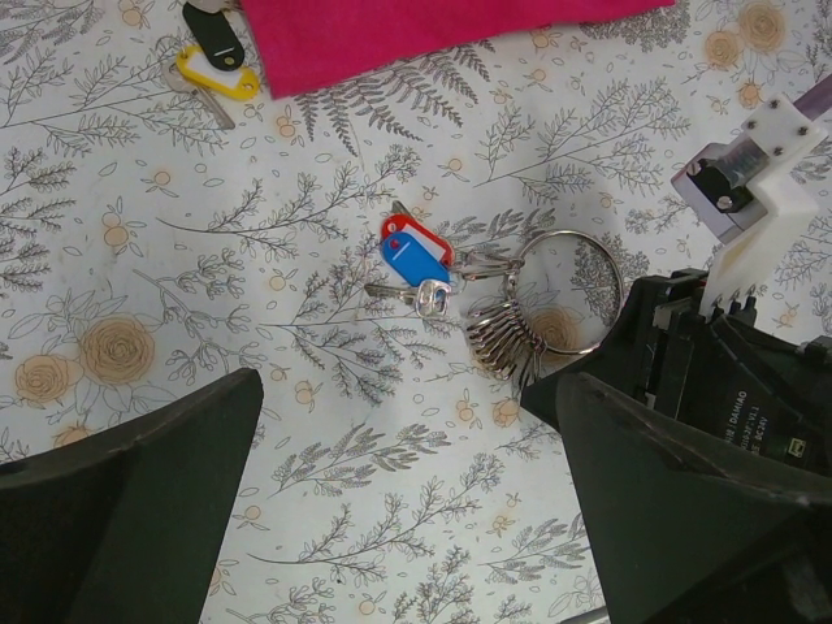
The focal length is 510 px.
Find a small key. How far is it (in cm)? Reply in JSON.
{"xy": [174, 78], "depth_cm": 29.6}
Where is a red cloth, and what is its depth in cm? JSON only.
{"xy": [316, 44], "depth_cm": 29.9}
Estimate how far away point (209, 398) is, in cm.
11.6
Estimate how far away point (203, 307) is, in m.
0.294
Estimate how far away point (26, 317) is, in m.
0.277
